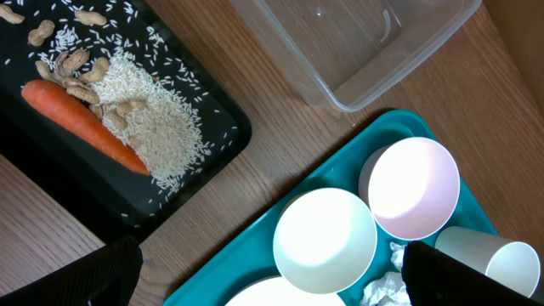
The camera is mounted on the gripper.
In image pixel coordinates, with x growing rightward, does the cup at (409,178) have a larger x value than the carrot at (57,105)? yes
From the middle of the image, which direction, left or right, should a sideways sweep go so that it reaches the border having never met the carrot at (57,105)? right
